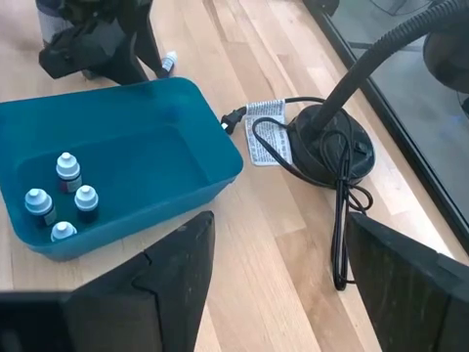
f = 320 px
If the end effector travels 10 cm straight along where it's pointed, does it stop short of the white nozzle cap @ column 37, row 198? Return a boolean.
True
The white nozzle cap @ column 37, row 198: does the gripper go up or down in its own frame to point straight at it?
Down.
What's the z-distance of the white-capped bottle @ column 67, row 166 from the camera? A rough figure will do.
26 cm.
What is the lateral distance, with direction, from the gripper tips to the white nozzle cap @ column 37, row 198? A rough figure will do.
19 cm left.
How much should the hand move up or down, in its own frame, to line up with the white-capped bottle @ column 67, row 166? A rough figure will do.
3 cm down.
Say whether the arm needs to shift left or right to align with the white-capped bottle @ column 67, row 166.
Left.
